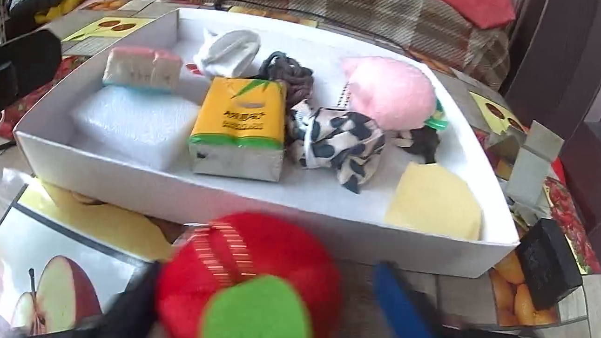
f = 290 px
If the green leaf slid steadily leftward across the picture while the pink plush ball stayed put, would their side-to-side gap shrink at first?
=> no
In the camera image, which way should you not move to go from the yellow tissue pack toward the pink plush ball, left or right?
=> left
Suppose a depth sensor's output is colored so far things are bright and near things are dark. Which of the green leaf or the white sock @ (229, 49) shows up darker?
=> the green leaf
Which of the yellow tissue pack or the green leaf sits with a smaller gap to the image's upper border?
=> the yellow tissue pack
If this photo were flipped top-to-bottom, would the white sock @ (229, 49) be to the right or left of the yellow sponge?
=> left
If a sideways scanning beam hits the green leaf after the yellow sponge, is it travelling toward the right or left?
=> left
